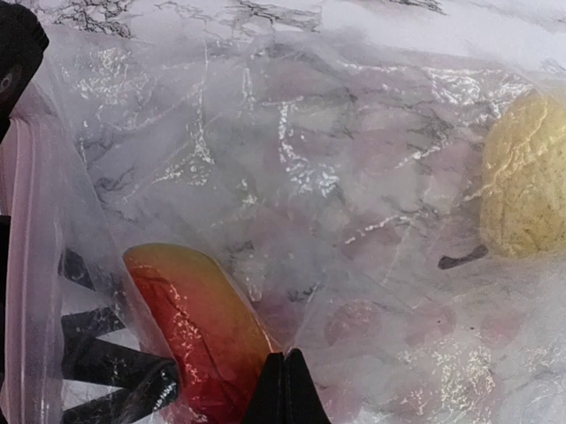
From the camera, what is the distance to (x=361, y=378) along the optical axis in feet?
0.40

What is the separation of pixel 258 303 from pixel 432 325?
0.268 ft

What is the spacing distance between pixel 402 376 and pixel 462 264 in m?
0.06

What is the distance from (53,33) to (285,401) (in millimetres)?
310

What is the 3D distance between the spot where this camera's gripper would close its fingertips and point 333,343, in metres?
0.04

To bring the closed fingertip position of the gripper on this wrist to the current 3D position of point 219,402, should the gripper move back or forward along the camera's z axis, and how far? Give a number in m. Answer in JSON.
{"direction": "back", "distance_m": 0.018}

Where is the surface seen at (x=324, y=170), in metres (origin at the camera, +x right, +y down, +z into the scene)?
(0.022, -0.018, 0.138)

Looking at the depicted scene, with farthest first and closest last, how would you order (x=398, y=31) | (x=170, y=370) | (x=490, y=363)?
(x=398, y=31) → (x=490, y=363) → (x=170, y=370)

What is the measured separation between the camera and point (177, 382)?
78 mm

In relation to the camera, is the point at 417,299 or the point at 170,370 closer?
the point at 170,370

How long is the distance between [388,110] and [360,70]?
0.088 ft

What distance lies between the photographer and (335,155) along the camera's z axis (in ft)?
0.45

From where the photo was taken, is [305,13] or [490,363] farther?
[305,13]

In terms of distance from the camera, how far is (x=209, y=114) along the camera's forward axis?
15.0 centimetres

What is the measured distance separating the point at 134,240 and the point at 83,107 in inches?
3.96

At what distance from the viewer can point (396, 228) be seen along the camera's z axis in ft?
0.43

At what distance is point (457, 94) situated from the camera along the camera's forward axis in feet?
0.44

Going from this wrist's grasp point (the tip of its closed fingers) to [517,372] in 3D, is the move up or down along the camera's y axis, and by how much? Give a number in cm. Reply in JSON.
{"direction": "down", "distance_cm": 3.5}

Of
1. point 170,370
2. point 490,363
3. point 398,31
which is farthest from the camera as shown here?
point 398,31

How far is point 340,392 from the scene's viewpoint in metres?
0.12

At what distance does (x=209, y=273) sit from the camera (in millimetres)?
101

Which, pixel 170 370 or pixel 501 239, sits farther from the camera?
pixel 501 239

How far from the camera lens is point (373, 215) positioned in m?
0.13

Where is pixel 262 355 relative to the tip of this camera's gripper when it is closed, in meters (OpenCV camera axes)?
(-0.007, -0.005, -0.005)

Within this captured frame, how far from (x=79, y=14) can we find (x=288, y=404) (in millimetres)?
299

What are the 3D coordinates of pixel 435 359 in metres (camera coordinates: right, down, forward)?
(0.075, 0.071, 0.119)

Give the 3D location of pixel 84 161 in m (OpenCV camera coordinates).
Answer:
(-0.116, -0.029, 0.158)
